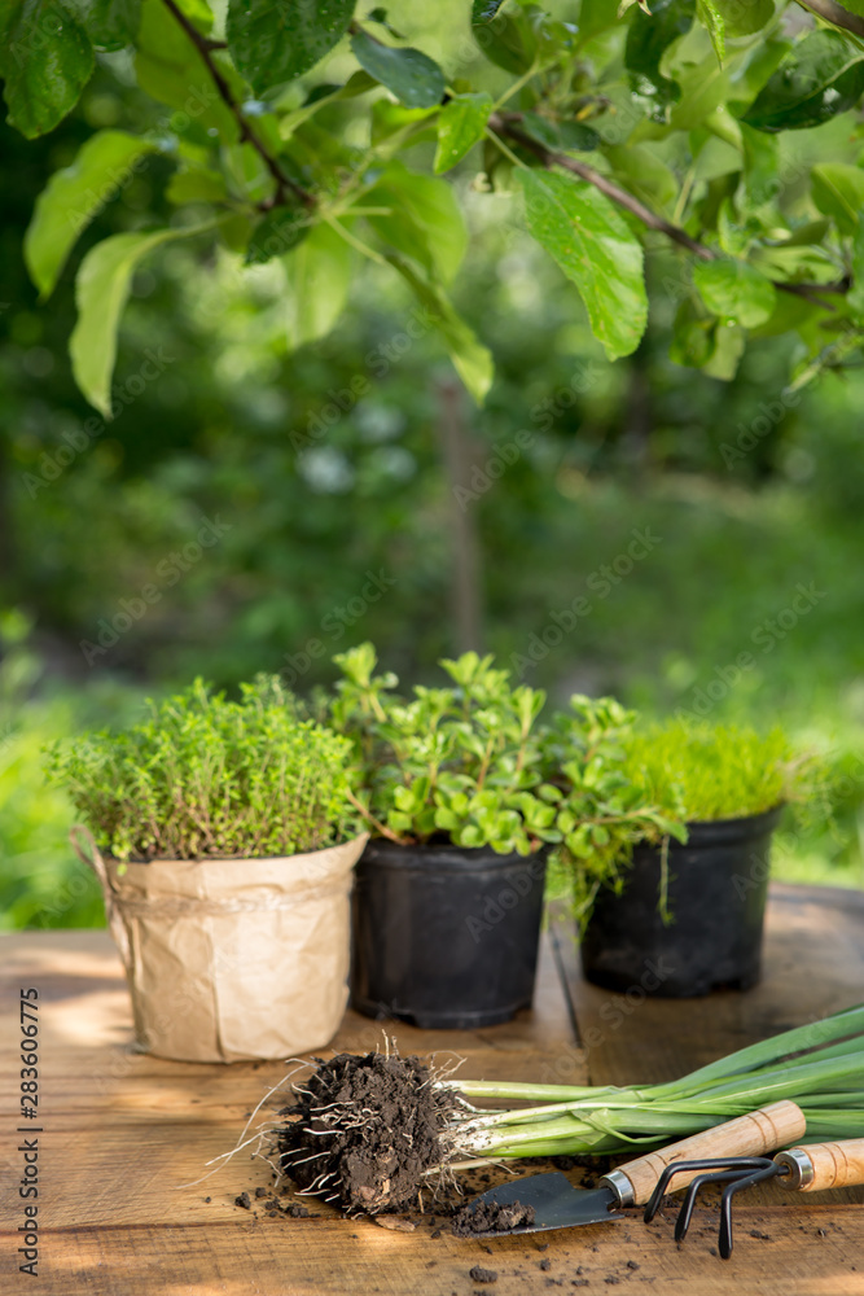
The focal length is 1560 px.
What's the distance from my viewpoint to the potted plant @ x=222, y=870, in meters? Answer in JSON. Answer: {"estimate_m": 0.861}
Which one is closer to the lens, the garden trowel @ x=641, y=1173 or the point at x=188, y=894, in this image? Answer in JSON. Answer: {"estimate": "garden trowel @ x=641, y=1173"}
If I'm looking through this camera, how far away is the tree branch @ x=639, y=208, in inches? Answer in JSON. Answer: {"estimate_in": 33.5}
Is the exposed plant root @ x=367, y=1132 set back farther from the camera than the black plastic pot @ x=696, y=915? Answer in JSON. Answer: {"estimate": false}
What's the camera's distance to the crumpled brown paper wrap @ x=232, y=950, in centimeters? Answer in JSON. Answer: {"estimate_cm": 87.5}
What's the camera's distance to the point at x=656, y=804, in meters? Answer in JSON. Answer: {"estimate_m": 0.954}
